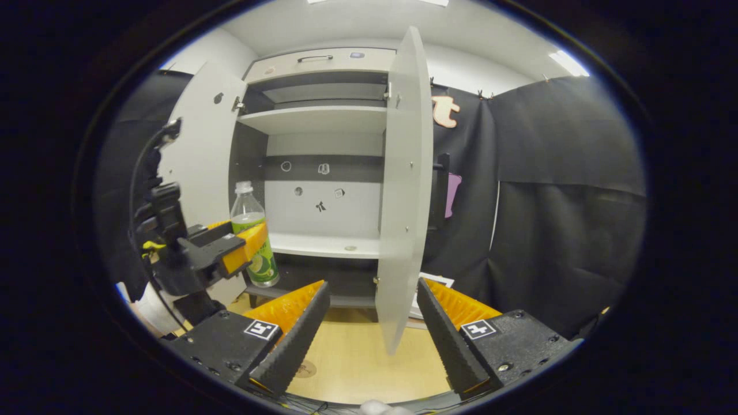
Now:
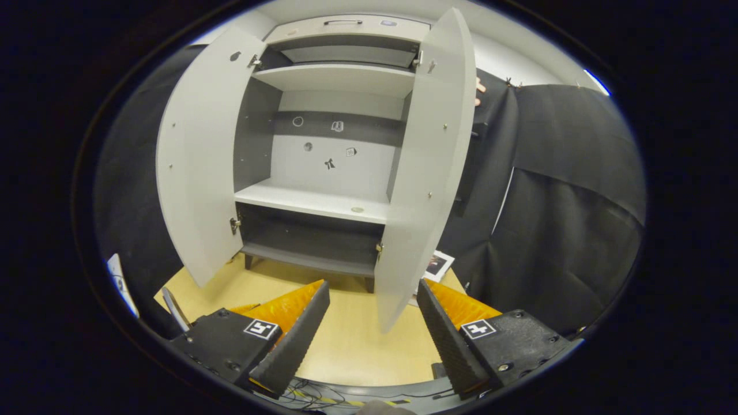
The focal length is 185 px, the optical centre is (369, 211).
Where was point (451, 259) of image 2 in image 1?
[451, 281]
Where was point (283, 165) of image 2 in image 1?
[277, 211]
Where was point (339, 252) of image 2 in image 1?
[340, 288]
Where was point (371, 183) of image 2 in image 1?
[361, 222]
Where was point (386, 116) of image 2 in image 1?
[367, 154]
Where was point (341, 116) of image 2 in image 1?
[325, 158]
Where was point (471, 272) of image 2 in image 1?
[477, 290]
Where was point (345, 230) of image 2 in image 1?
[343, 267]
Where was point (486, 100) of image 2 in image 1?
[462, 119]
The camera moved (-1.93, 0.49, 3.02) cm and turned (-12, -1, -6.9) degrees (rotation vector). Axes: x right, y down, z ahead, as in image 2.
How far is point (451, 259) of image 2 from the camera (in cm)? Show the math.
Same point in image 1: (451, 281)
Lens distortion: too large to triangulate
Estimated depth ~ 71.9 cm
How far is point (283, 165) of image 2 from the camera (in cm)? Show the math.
Same point in image 1: (277, 211)
Lens distortion: too large to triangulate
Estimated depth ~ 65.8 cm
